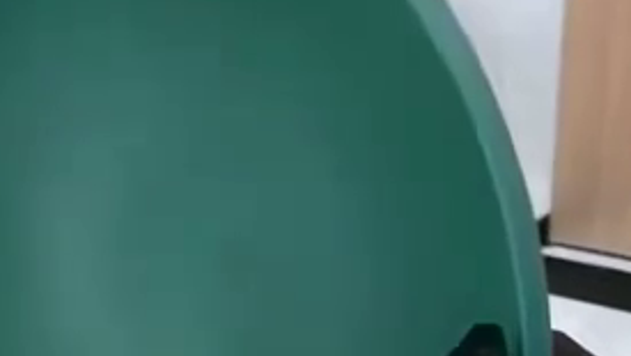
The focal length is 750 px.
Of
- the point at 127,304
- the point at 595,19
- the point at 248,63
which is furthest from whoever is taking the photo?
the point at 595,19

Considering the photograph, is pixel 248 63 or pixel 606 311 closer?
pixel 248 63

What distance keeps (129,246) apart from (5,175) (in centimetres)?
2.4

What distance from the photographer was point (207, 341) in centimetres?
14.4

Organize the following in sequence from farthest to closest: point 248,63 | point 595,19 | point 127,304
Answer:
point 595,19
point 127,304
point 248,63

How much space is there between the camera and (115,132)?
139 mm

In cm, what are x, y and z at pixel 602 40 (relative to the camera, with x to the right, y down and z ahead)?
(7.5, -3.7, 18.9)

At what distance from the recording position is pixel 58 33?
131 mm

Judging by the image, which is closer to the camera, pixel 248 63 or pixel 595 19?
pixel 248 63

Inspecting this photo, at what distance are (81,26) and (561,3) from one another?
0.125 m

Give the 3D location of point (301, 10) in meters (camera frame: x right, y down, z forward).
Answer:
(-0.001, -0.025, 0.115)

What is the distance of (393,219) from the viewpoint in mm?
119

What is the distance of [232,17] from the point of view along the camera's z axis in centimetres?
12.2

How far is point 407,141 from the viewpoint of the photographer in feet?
0.367

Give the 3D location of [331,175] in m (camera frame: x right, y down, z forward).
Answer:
(0.003, 0.000, 0.126)

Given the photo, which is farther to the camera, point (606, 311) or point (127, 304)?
point (606, 311)

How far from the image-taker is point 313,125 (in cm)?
12.4

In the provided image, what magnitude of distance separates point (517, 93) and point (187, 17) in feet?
0.377

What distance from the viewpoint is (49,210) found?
147 millimetres

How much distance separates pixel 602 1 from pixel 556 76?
0.079 ft

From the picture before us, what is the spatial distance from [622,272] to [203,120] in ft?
0.409

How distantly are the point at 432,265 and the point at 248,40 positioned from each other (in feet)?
0.151

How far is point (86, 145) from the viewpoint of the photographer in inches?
5.56
